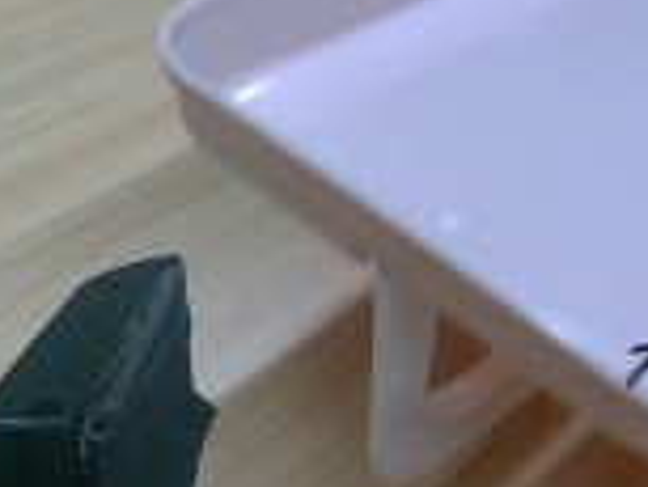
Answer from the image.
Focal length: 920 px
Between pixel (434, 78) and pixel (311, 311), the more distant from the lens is pixel (311, 311).
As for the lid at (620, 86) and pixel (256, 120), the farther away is the lid at (620, 86).
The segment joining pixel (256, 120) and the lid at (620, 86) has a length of 115 mm.
